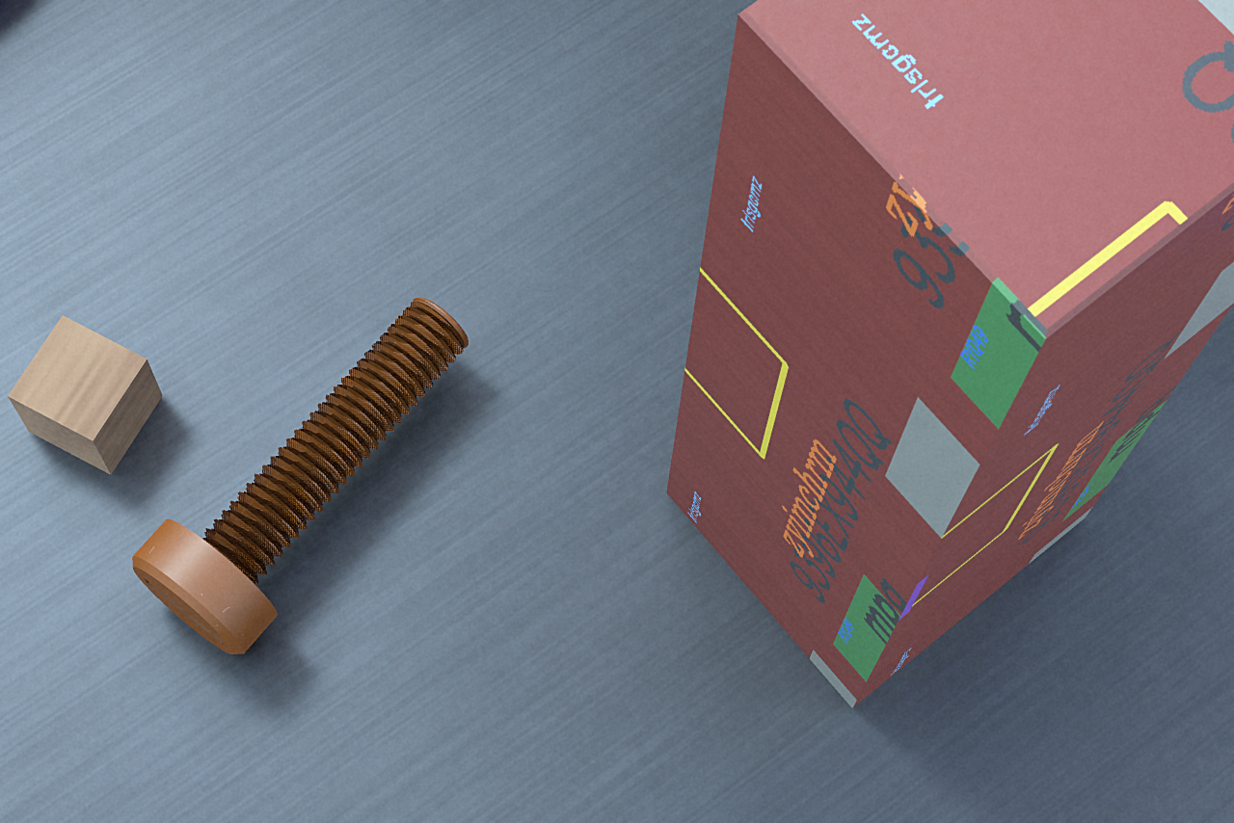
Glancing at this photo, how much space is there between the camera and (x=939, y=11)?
310 mm

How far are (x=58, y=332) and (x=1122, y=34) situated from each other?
0.846 ft

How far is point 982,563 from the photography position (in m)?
0.436

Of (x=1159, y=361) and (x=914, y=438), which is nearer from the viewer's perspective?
(x=914, y=438)

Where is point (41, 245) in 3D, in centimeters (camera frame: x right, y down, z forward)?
(-13.0, -3.8, 51.4)

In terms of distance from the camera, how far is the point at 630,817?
1.545 feet

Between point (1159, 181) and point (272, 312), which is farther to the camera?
point (272, 312)

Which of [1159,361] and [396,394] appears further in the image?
[396,394]

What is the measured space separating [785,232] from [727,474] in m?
0.111

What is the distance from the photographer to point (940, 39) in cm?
30.9

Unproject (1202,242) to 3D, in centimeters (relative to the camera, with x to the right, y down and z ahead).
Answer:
(8.2, -2.4, 31.8)

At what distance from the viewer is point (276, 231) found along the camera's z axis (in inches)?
20.35

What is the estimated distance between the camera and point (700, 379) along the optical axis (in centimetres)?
42.5

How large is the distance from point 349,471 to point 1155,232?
8.82 inches

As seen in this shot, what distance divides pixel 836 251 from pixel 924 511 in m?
0.057

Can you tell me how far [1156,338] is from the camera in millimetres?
360

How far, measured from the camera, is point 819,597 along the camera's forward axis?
0.449m
